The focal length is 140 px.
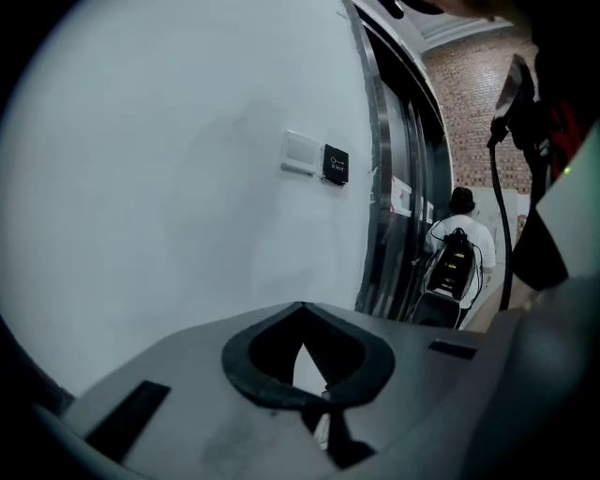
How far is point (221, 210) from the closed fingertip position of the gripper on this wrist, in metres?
0.22

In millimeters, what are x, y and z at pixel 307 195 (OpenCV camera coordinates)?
(14, -99, 313)

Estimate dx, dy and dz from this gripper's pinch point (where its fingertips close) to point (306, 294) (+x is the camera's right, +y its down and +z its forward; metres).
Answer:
(0.005, 0.090, 0.239)

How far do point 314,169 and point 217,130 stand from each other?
0.22m

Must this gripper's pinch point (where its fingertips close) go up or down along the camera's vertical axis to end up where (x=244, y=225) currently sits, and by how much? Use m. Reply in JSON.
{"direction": "up", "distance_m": 0.079}

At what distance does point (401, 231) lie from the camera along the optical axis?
38.96 inches

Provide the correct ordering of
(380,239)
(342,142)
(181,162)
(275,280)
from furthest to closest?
(380,239) → (342,142) → (275,280) → (181,162)

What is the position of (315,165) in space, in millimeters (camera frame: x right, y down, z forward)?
(34, -172, 307)

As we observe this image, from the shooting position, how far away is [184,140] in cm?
17.6

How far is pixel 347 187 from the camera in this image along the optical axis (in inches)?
14.50

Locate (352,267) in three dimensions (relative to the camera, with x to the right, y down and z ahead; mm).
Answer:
(158, 89, 419)

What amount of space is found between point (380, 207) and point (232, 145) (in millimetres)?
413

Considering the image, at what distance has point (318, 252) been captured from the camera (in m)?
0.35

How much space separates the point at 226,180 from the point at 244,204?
0.182 feet

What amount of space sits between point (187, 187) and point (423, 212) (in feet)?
5.60

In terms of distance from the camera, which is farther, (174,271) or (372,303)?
(372,303)

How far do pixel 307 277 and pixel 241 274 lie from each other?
0.515 ft

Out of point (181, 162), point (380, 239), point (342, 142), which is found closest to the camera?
point (181, 162)

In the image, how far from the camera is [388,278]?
3.284ft

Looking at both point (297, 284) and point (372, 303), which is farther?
point (372, 303)

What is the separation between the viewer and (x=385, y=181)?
1.294ft

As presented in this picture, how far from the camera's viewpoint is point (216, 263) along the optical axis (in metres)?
0.24

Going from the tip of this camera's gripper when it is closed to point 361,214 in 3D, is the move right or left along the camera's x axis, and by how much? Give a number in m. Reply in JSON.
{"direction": "right", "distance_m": 0.176}

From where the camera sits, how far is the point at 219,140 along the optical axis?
20.7 cm

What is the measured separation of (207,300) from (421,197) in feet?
5.35

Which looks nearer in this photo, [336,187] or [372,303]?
[336,187]

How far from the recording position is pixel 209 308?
239 millimetres
